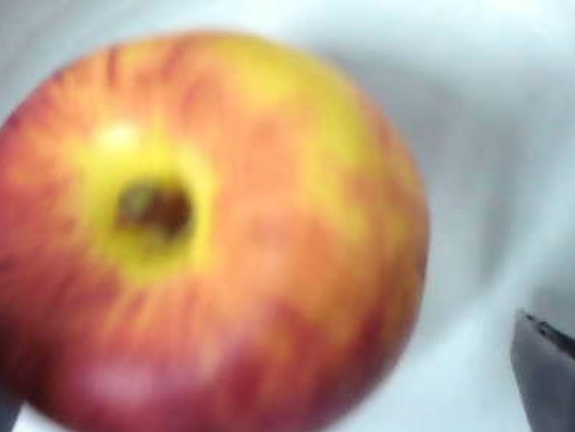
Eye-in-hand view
The scene depth at the spot at column 260, row 62 is 9.6 cm.
The camera is separated from the spot at column 259, row 194 by 8.9 cm.
The spot at column 292, row 357 is at a depth of 8.9 cm.
